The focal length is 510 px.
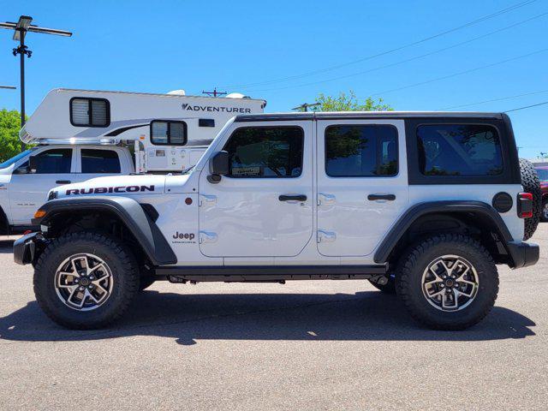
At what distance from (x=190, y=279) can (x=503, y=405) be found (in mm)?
2804

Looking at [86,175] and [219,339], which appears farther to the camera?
[86,175]

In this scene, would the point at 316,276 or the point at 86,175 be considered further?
the point at 86,175

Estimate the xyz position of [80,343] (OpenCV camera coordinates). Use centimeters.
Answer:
(-160, 115, 422)

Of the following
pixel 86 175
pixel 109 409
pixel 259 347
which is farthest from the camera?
pixel 86 175

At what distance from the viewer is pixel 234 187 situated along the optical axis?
4.71 metres

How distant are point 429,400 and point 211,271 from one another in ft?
7.41

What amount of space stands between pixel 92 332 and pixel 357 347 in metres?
2.33

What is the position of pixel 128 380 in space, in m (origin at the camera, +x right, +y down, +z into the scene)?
(-0.98, 1.18, 3.43)

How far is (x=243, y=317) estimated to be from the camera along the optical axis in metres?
5.12

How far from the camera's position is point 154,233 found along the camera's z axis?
4652 mm

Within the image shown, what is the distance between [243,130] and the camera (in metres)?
4.85

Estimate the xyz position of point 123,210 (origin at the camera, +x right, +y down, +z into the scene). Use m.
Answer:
(-1.35, 0.04, 4.56)

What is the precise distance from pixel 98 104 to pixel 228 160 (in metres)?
6.50

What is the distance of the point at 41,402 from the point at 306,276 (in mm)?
2395

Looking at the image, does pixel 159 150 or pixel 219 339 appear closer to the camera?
pixel 219 339

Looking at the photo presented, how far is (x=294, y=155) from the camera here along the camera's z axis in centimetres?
482

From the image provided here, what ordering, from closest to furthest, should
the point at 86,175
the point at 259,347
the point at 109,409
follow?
the point at 109,409
the point at 259,347
the point at 86,175

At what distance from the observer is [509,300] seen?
5809mm

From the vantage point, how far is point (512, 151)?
476 cm

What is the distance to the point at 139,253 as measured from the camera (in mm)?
5039

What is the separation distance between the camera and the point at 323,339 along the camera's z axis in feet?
14.4

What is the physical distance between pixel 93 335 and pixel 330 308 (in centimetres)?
243
